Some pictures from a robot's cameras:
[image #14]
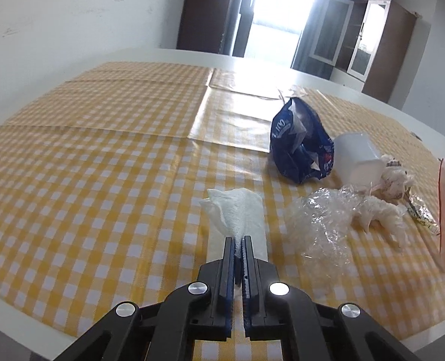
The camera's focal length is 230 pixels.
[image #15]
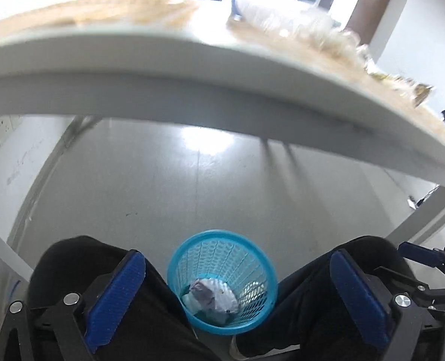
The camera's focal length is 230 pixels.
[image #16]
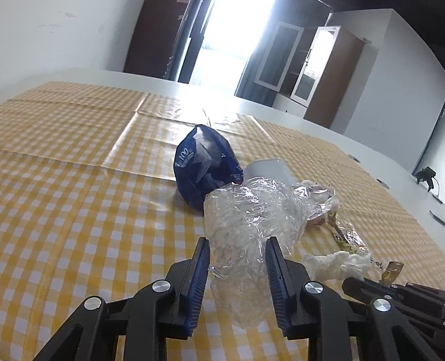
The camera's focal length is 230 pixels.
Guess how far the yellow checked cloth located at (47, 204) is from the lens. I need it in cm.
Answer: It's about 20.0 cm away.
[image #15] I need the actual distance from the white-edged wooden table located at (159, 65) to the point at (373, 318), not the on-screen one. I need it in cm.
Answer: ~14.7 cm
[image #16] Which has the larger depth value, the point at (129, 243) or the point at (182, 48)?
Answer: I think the point at (182, 48).
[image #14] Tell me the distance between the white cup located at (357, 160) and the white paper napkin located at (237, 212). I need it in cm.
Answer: roughly 19.5 cm
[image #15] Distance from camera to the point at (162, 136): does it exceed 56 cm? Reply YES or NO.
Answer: YES
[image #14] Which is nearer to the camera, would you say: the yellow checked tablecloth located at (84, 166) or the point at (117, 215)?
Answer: The point at (117, 215), it seems.
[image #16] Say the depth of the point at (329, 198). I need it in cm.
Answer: It's 31.7 cm away.
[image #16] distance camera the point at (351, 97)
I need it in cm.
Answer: Maybe 223.0 cm.
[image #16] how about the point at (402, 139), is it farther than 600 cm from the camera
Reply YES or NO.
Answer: NO
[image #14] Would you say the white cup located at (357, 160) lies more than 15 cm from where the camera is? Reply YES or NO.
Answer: YES
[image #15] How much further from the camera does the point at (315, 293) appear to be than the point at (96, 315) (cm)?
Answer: The point at (315, 293) is 26.5 cm farther back.
